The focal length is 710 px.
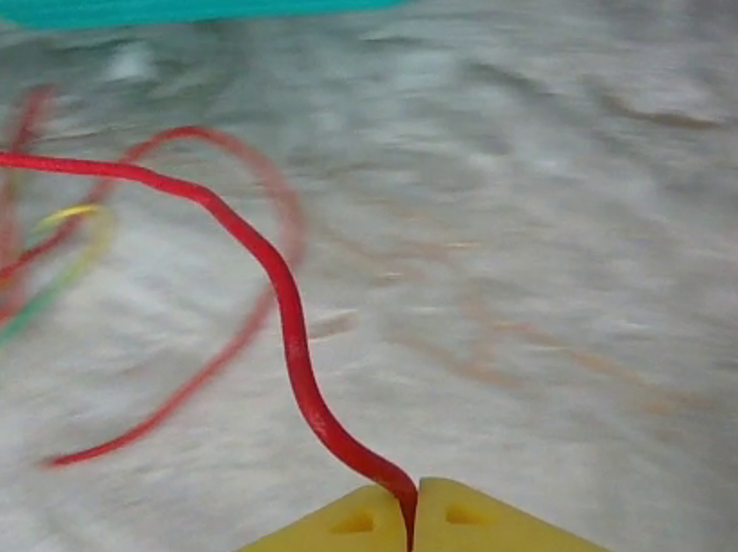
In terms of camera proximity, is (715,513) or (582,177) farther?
(582,177)

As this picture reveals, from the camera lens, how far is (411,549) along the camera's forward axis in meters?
0.074

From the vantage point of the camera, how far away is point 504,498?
0.193m

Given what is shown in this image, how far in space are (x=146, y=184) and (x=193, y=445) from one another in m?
0.100

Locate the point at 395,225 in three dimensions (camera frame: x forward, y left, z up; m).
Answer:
(0.225, -0.009, 0.016)

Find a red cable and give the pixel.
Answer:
[240,227]

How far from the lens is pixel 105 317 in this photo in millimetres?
268

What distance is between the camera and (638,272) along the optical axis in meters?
0.190

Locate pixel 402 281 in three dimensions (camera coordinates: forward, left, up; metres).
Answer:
(0.220, -0.011, -0.002)

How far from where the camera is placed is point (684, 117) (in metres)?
0.193

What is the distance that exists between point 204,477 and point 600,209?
0.500ft

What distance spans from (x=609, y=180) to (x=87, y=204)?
0.655 feet

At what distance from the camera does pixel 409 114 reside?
231mm

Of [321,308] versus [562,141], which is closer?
[562,141]

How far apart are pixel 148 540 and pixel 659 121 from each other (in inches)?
8.26

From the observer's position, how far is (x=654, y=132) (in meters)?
0.195

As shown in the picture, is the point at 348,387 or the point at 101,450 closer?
the point at 348,387

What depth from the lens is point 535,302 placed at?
7.89 inches
